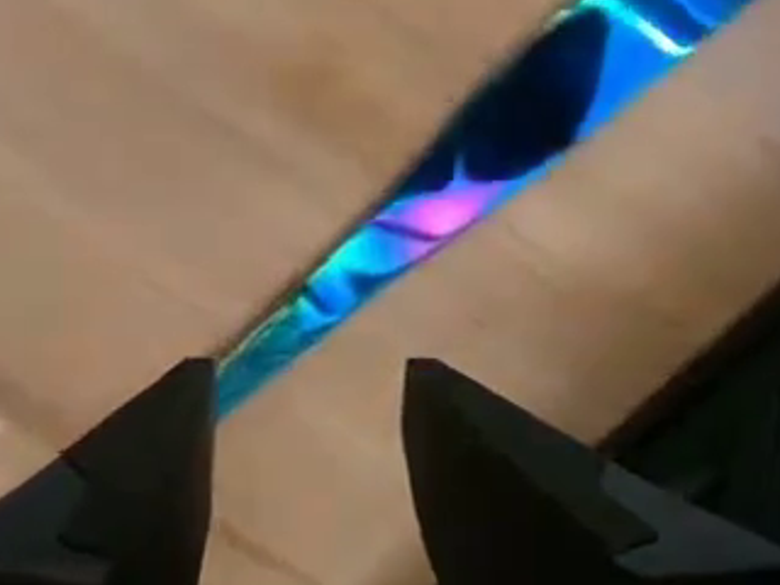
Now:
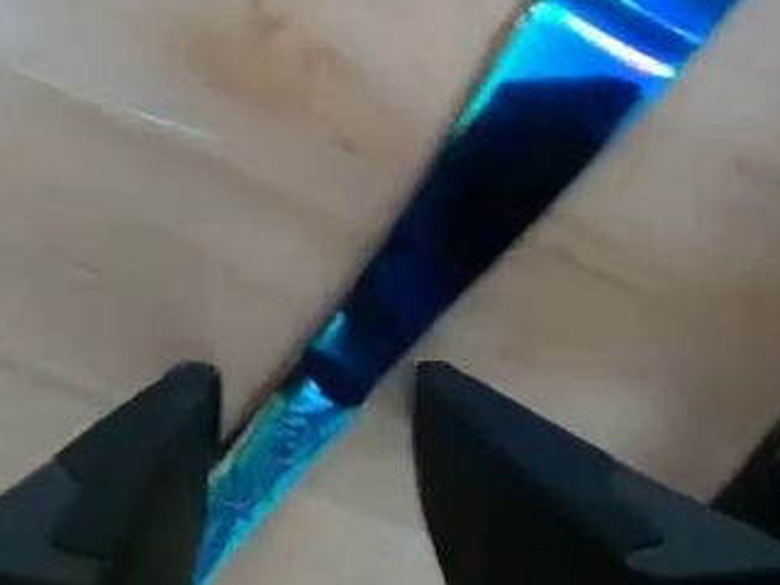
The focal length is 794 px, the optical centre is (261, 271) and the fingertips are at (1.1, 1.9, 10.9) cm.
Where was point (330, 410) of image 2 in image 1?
[318, 326]
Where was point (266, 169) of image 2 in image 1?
[298, 149]
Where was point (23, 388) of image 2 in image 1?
[113, 271]
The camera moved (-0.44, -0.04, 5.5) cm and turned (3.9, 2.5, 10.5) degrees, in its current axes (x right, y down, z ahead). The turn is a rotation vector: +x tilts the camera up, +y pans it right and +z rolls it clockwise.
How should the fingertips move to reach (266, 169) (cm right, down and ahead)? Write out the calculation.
Same point in image 1: (298, 149)
Lens distortion: small
Without the rotation = (298, 149) rotated by (-3.9, -2.5, -10.5) degrees = (246, 202)
Disparity in y = 202 - 169 = 33 px
Pixels from centre = 202 - 271 = -69 px
Depth = (focal length * move down - pixels from centre * move ahead) / disparity = (794 * (-0.04) - (-69) * 5.5) / 33 = (-31.76 - (-379.5)) / 33 = 347.74 / 33 = 10.5 cm
Right of the camera = (x - centre x) * depth / focal length = (266 - 261) * 10.5 / 794 = 0.1 cm
Down from the camera = (y - centre y) * depth / focal length = (169 - 271) * 10.5 / 794 = -1.3 cm
Offset = (right, down, depth) - fingertips = (0.1, -1.3, 10.5) - (1.1, 1.9, 10.9) = (-1.0, -3.2, -0.4) cm
If I closed now, would that point be between the fingertips? no
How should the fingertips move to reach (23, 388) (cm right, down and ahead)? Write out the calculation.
Same point in image 1: (113, 271)
Lens distortion: small
Without the rotation = (113, 271) rotated by (-3.9, -2.5, -10.5) degrees = (84, 356)
Disparity in x = 84 - 23 = 61 px
Pixels from centre = 84 - 261 = -177 px
Depth = (focal length * move right - pixels from centre * move ahead) / disparity = (794 * (-0.44) - (-177) * 5.5) / 61 = (-349.36 - (-973.5)) / 61 = 624.14 / 61 = 10.2 cm
Right of the camera = (x - centre x) * depth / focal length = (23 - 261) * 10.2 / 794 = -3.1 cm
Down from the camera = (y - centre y) * depth / focal length = (388 - 271) * 10.2 / 794 = 1.5 cm
Offset = (right, down, depth) - fingertips = (-3.1, 1.5, 10.2) - (1.1, 1.9, 10.9) = (-4.2, -0.4, -0.7) cm
If I closed now, would that point be between the fingertips? maybe
